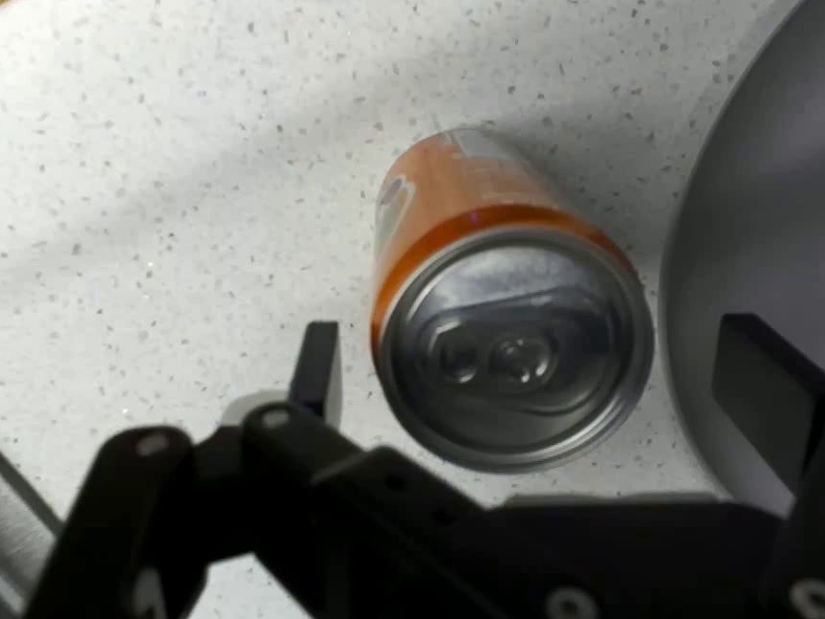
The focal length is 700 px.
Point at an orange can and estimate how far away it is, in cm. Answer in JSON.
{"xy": [511, 333], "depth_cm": 13.4}
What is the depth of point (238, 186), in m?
0.23
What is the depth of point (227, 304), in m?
0.24
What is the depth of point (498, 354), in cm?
13.5
